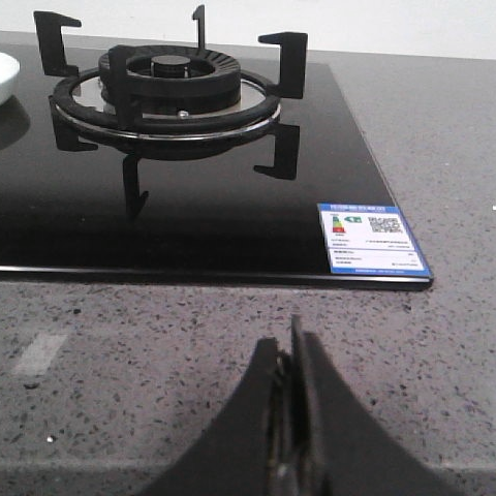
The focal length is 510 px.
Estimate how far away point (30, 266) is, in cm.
22.1
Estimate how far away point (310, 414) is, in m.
0.078
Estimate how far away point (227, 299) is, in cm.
21.8
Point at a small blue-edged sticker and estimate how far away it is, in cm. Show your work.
Pixel: (369, 240)
Endpoints: (324, 238), (416, 242)
Size in the image = sqrt((416 - 324)^2 + (242 - 238)^2) = 92 px
Physical size ≈ 4.6 cm
Distance from the camera = focal length * physical size / size in the image = 510 * 4.6 / 92 = 25.5 cm
